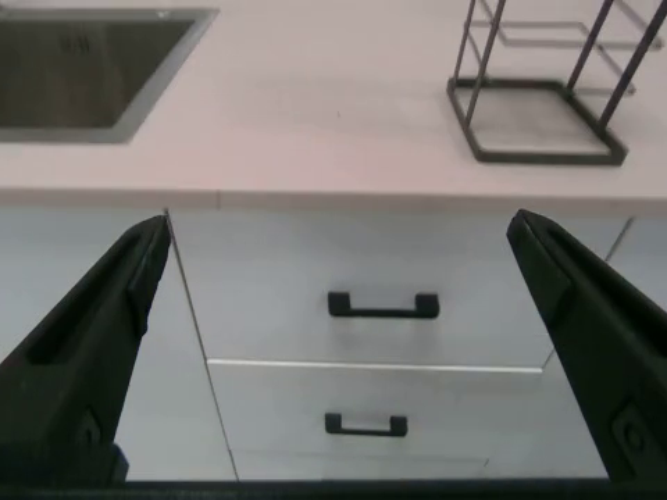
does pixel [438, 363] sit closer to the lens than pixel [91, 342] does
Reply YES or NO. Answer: NO
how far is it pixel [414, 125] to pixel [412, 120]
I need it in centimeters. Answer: 1.2 centimeters
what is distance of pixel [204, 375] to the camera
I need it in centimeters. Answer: 51.1 centimeters
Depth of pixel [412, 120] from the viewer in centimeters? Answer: 42.8 centimeters
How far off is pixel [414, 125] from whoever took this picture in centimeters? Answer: 41.9 centimeters
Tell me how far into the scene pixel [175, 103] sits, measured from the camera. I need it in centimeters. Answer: 44.1 centimeters
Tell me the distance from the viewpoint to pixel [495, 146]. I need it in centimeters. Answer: 38.8 centimeters
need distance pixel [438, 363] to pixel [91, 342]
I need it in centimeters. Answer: 46.1 centimeters
